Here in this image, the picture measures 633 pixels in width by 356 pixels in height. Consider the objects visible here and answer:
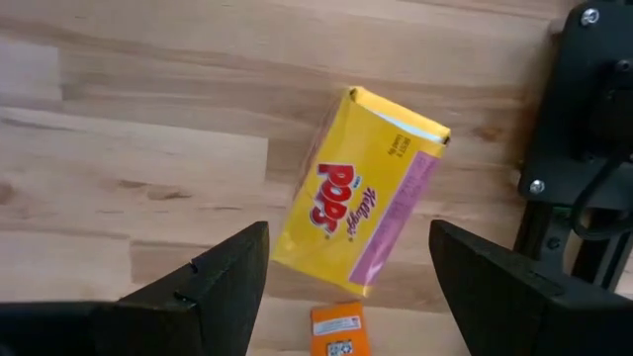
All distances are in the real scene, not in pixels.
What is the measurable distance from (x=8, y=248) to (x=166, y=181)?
0.143 meters

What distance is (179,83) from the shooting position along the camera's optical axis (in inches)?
8.64

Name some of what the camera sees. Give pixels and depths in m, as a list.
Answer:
- yellow cereal box (361, 212): 0.112 m

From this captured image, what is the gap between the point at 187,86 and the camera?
22.0cm

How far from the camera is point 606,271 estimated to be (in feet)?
0.790

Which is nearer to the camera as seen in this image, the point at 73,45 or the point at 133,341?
the point at 133,341

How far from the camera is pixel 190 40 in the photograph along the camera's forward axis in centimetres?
21.2

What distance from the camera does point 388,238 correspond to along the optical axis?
0.116m

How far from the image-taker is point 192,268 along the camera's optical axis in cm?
7.2

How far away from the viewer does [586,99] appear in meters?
0.202

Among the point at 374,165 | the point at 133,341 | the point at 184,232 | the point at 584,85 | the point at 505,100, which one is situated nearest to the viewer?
the point at 133,341

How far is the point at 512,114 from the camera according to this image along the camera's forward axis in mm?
228

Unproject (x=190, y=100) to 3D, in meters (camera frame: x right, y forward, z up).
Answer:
(-0.092, 0.223, 0.054)

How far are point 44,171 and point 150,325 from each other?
263mm

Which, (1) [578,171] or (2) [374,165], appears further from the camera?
(1) [578,171]

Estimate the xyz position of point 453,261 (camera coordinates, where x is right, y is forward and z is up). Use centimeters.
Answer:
(3.7, 8.9, -2.3)

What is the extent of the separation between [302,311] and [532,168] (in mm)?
206

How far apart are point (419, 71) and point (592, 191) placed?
135 millimetres
